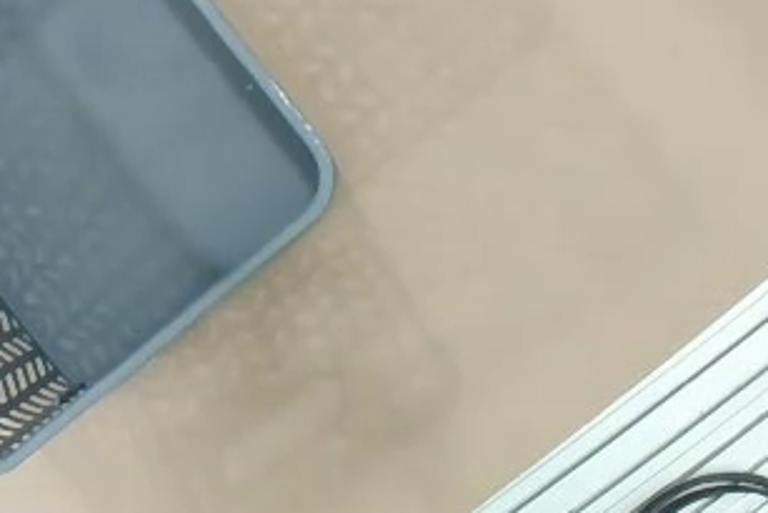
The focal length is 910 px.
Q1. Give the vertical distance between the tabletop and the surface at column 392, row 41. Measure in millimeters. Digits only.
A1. 0

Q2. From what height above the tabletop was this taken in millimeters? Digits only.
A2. 490

